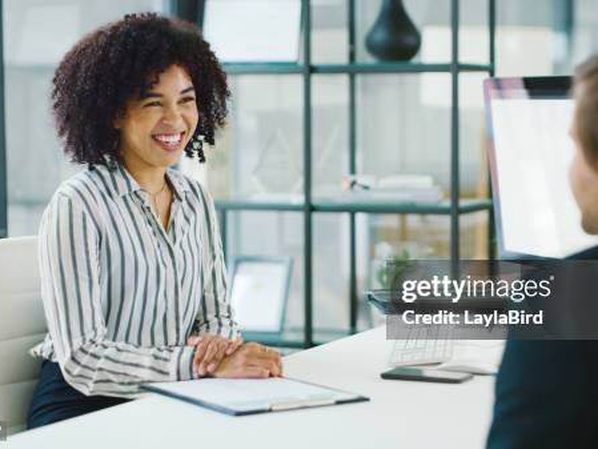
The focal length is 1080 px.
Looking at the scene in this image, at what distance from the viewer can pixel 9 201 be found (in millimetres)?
3428

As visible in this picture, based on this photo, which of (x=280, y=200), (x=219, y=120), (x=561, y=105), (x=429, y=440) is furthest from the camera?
(x=280, y=200)

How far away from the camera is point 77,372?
209 centimetres

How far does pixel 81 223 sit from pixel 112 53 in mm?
403

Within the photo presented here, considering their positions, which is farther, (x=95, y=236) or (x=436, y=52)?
(x=436, y=52)

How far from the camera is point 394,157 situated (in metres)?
4.34

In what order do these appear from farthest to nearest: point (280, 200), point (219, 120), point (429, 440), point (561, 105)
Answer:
point (280, 200), point (219, 120), point (561, 105), point (429, 440)

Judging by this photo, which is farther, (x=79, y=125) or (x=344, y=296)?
(x=344, y=296)

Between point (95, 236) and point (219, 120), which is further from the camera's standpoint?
point (219, 120)

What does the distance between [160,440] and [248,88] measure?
302 centimetres

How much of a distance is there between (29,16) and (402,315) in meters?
1.95

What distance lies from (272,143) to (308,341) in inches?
30.4

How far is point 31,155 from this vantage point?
3.54 m

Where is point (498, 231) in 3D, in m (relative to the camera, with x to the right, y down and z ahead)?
(0.41, 0.01, 2.22)

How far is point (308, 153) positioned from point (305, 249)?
34 centimetres

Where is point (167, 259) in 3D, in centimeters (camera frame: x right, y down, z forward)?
(-28, 7, 226)

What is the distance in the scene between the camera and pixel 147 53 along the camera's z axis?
2.33 m

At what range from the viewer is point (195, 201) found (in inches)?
95.6

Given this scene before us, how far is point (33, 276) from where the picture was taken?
226 cm

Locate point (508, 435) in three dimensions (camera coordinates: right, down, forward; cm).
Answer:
(21, 21, 108)

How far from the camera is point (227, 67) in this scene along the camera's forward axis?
12.9 ft

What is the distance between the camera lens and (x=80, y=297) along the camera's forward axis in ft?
6.88

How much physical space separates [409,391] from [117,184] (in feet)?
2.54
